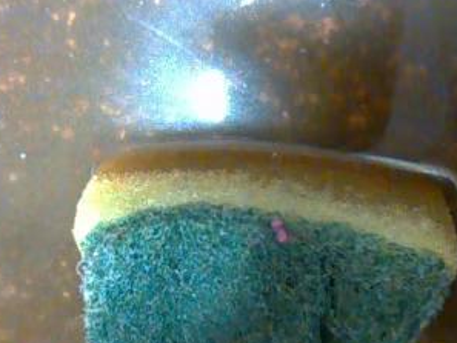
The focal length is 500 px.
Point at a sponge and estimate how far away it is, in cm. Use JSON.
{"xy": [268, 300], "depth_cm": 7.5}
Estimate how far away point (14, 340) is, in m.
0.104
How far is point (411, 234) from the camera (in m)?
0.072
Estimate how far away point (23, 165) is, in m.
0.091
